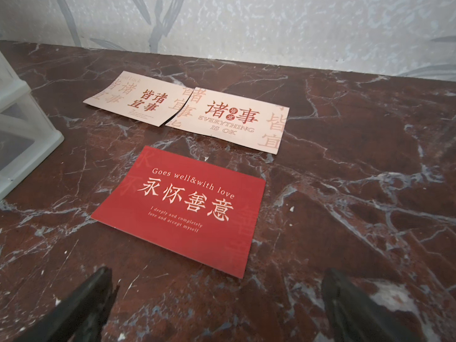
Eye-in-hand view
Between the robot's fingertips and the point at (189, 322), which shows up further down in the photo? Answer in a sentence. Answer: In the photo, the point at (189, 322) appears further down.
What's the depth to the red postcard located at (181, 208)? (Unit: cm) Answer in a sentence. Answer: The camera is 20.0 centimeters from the red postcard located at (181, 208).
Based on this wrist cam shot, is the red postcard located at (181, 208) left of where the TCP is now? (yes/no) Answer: yes
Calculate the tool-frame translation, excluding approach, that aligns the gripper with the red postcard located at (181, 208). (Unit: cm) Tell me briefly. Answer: It's 3.3 centimeters left and 4.3 centimeters down.
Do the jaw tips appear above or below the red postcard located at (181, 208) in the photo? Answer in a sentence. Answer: The jaw tips appear below the red postcard located at (181, 208) in the photo.
